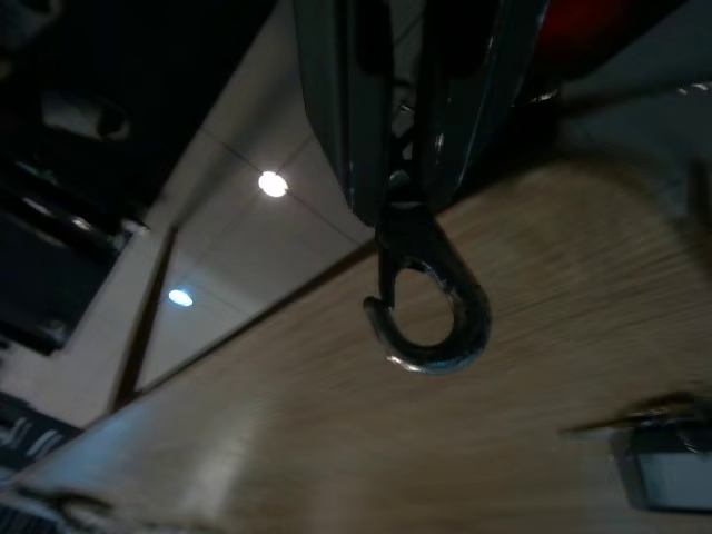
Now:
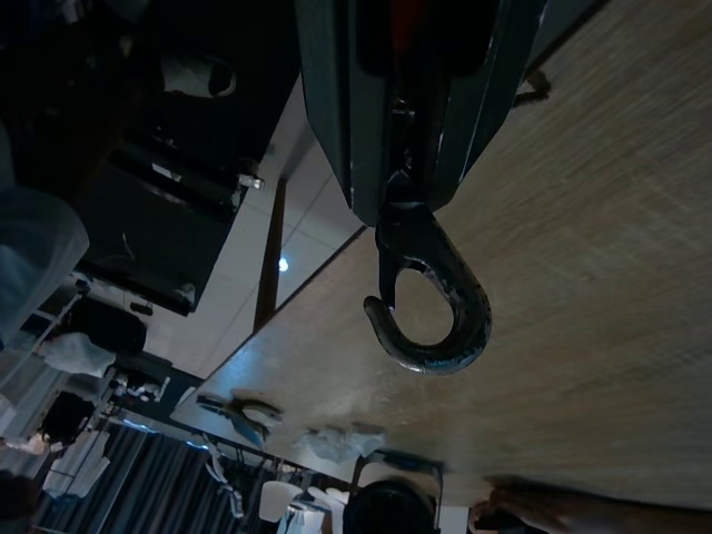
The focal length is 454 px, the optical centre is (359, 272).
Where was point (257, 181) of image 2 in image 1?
[142, 228]
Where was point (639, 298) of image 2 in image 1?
[430, 467]
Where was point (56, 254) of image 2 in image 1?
out of view
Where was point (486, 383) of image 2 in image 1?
[318, 504]
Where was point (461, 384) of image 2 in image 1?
[295, 503]
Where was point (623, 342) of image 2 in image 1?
[427, 492]
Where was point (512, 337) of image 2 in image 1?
[331, 478]
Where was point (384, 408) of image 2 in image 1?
[226, 512]
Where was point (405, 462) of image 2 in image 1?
out of view
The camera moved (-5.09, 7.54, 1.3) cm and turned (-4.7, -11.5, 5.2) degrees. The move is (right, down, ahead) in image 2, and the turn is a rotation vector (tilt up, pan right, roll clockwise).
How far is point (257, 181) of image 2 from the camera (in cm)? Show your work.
Match in image 1: (142, 228)
Lens distortion: small
Without the rotation = (142, 228) rotated by (4.7, 11.5, -5.2) degrees = (239, 209)
Disparity in y = 209 - 181 = 28 px
Pixels from centre = 209 - 272 = -63 px
Depth = (focal length × move down - pixels from centre × move ahead) / disparity = (454 × 7.54 - (-63) × 1.3) / 28 = (3423.16 - (-81.9)) / 28 = 3505.06 / 28 = 125.2 cm
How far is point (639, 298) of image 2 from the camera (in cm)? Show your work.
Match in image 1: (430, 467)
Lens distortion: small
Without the rotation = (430, 467) rotated by (4.7, 11.5, -5.2) degrees = (540, 422)
Disparity in y = 422 - 298 = 124 px
Pixels from centre = 422 - 272 = 150 px
Depth = (focal length × move down - pixels from centre × move ahead) / disparity = (454 × 7.54 - 150 × 1.3) / 124 = (3423.16 - 195) / 124 = 3228.16 / 124 = 26.0 cm
